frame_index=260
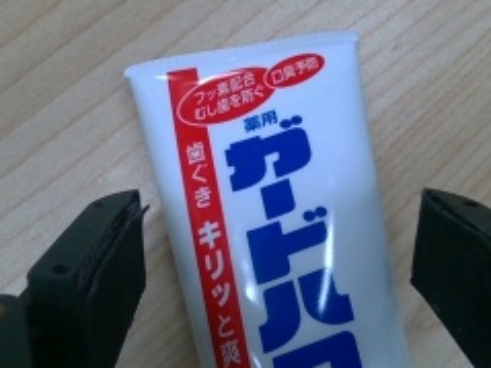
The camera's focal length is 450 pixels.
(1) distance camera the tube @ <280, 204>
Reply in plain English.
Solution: The distance from the camera to the tube @ <280, 204> is 9.9 cm.
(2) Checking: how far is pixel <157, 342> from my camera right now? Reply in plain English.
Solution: The z-distance from the camera to pixel <157, 342> is 11.5 cm.
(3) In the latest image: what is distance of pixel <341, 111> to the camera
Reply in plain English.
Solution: The distance between the lens and pixel <341, 111> is 10.9 cm.
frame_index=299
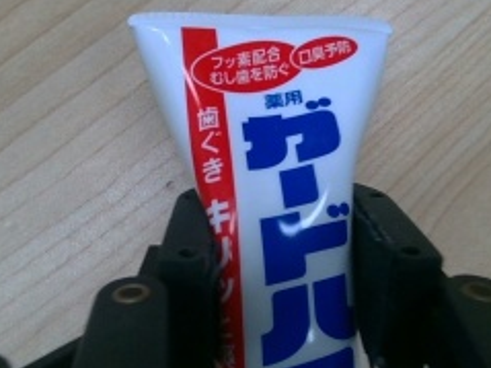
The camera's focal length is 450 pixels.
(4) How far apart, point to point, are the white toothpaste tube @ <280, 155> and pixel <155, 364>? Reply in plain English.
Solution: Pixel <155, 364> lies at a distance from the white toothpaste tube @ <280, 155> of about 4.4 cm.
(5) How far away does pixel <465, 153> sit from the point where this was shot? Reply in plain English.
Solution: The camera sees pixel <465, 153> at a depth of 12.5 cm.
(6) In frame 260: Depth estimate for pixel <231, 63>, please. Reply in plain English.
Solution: The distance from the camera to pixel <231, 63> comes out to 11.3 cm.
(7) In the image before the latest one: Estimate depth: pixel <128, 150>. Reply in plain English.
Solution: The range from the camera to pixel <128, 150> is 12.1 cm.
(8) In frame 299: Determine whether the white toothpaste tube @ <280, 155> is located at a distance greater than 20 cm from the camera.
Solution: No.
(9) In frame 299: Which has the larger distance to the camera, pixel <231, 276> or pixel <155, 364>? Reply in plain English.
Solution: Comparing how far pixel <231, 276> and pixel <155, 364> are from the camera, the farther is pixel <231, 276>.
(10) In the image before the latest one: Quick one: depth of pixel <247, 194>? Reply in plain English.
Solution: The camera depth at pixel <247, 194> is 10.0 cm.
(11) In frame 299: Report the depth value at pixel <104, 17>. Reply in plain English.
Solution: The camera depth at pixel <104, 17> is 12.4 cm.
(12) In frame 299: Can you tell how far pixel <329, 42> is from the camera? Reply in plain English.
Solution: Looking through the camera, pixel <329, 42> is about 8.7 cm away.
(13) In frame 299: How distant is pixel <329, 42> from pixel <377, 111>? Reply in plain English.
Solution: The distance from pixel <377, 111> to pixel <329, 42> is 4.4 cm.
